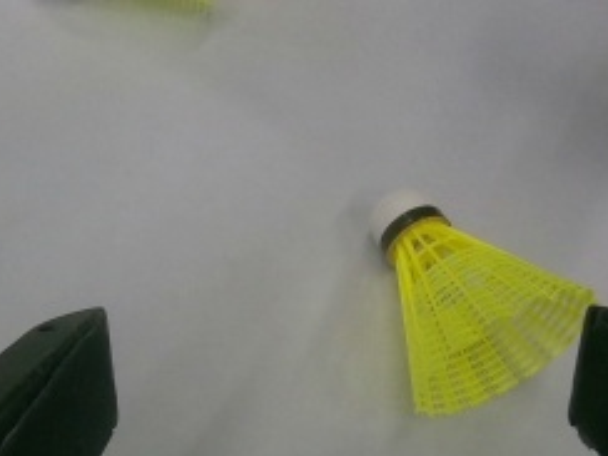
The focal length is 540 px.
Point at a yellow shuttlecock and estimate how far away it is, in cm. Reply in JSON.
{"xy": [492, 312], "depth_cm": 15.6}
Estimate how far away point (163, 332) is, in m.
0.184
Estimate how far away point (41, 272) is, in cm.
18.4
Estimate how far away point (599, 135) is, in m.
0.273
